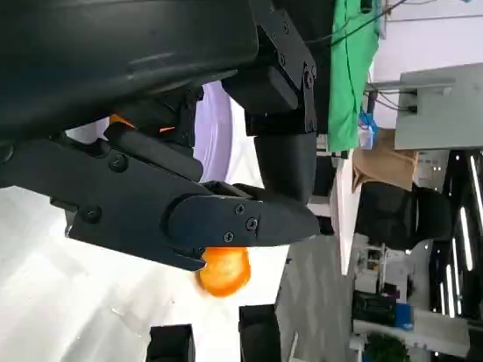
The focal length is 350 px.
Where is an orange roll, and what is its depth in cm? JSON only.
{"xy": [223, 270], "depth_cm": 38.7}
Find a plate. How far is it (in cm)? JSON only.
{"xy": [217, 125], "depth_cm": 40.5}
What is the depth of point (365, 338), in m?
5.928
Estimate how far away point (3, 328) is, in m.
0.198
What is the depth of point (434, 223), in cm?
203.4
